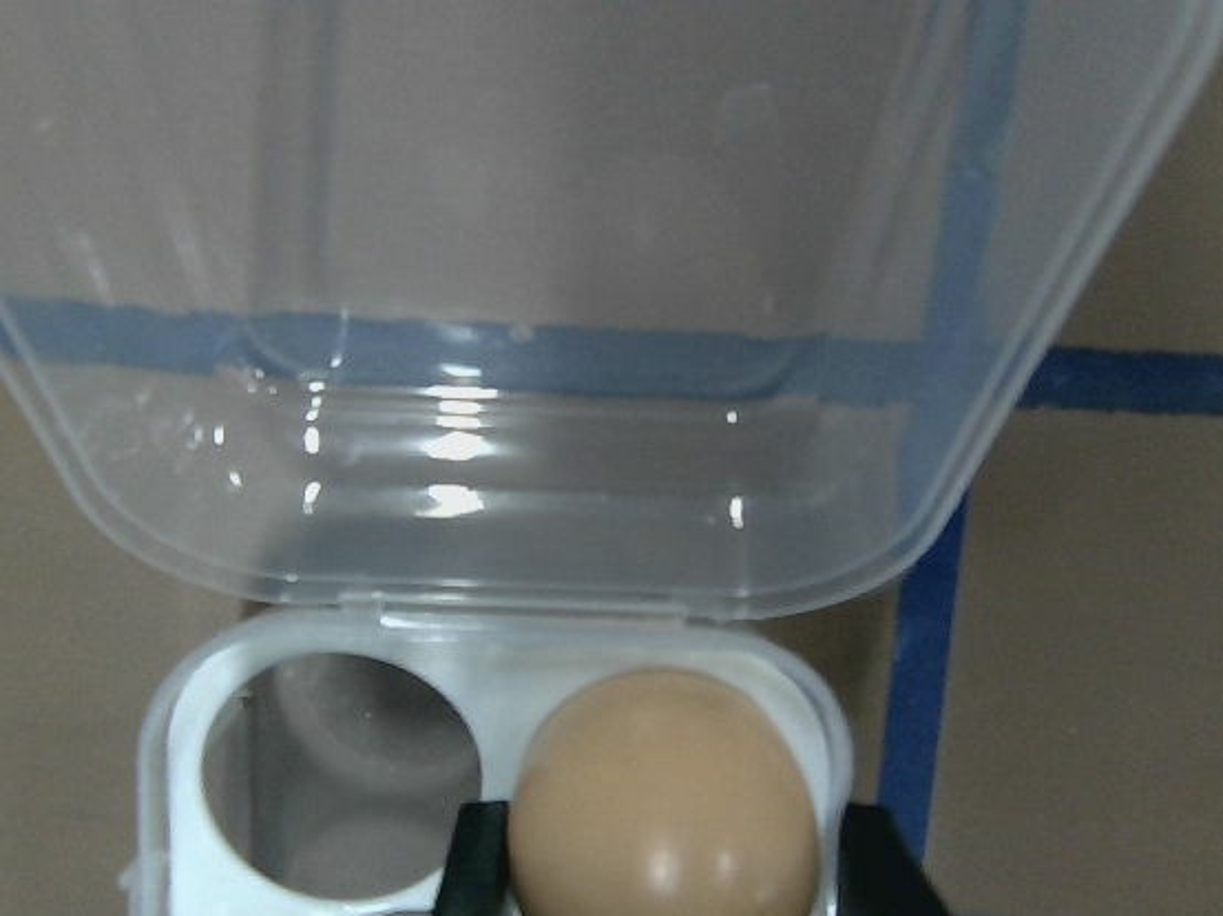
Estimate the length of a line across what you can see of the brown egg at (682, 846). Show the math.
Real size: about 4.2 cm
Opposite edges: (511, 866), (817, 832)
Size in pixels = sqrt((817 - 511)^2 + (866 - 832)^2) = 308 px
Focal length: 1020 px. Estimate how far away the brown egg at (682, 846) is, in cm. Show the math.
Distance from the camera = focal length * real size / size in pixels = 1020 * 4.2 / 308 = 13.9 cm
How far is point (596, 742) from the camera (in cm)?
14.3
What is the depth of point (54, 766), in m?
0.197
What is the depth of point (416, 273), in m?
0.188
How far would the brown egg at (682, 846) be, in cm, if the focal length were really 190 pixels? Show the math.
Distance from the camera = focal length * real size / size in pixels = 190 * 4.2 / 308 = 2.6 cm
